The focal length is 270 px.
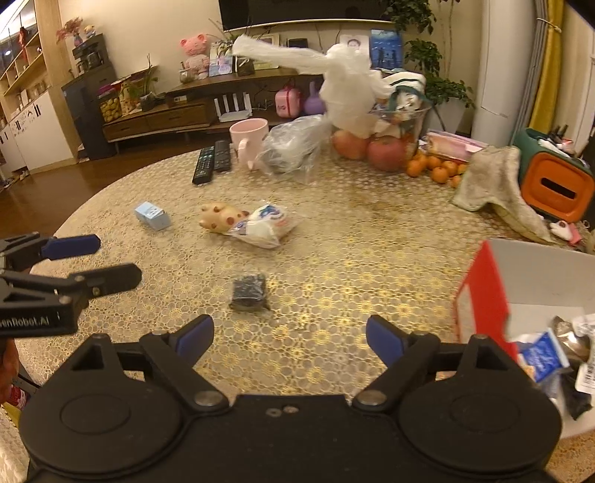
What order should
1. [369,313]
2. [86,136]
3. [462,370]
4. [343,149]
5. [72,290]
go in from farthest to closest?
[86,136]
[343,149]
[369,313]
[72,290]
[462,370]

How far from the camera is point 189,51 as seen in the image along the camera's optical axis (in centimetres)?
156.1

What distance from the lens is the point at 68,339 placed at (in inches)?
12.52

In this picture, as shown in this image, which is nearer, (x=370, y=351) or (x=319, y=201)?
(x=370, y=351)

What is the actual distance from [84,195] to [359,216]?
221.5 cm

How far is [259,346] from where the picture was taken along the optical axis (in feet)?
1.001

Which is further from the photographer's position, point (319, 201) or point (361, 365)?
point (319, 201)

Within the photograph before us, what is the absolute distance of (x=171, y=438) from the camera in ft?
0.132

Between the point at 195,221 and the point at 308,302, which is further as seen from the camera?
the point at 195,221

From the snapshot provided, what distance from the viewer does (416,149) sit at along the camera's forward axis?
523mm

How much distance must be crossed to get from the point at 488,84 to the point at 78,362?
1837 millimetres

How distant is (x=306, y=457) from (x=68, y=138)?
11.278 feet

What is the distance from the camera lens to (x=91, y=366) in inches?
2.63

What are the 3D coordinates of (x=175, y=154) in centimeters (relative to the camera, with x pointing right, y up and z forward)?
(-85.1, 73.4, 181.7)

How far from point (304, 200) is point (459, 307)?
0.314 meters

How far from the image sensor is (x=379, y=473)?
3.4 centimetres

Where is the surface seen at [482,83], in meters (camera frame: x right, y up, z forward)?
(1.112, 0.991, 1.091)

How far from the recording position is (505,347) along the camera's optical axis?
0.167 metres

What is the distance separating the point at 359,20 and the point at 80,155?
296.3 cm

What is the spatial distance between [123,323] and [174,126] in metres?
1.885

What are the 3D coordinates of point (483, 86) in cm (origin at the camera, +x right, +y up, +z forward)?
(111.5, 97.3, 109.7)

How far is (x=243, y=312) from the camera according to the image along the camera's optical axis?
33.9 centimetres

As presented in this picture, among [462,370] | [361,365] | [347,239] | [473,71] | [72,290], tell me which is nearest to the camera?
[462,370]
